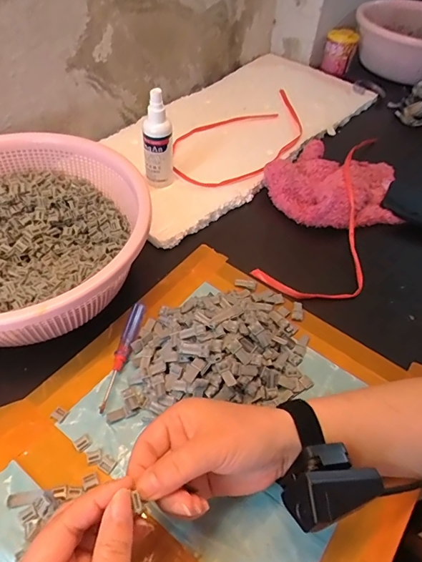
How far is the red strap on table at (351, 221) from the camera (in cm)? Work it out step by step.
Edges: (374, 138), (258, 280)
Actual size ≈ 23.5 cm
Apparent size = √((374 - 258)² + (280 - 138)²) = 183 px
Focal length ≈ 400 px
Depth = focal length · actual size / apparent size = 400 · 23.5 / 183 = 51.4 cm
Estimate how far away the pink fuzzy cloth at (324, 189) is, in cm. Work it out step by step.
Edges: (264, 179), (394, 179)
Actual size ≈ 18.1 cm
Apparent size = 394 - 264 = 130 px
Depth = focal length · actual size / apparent size = 400 · 18.1 / 130 = 55.7 cm
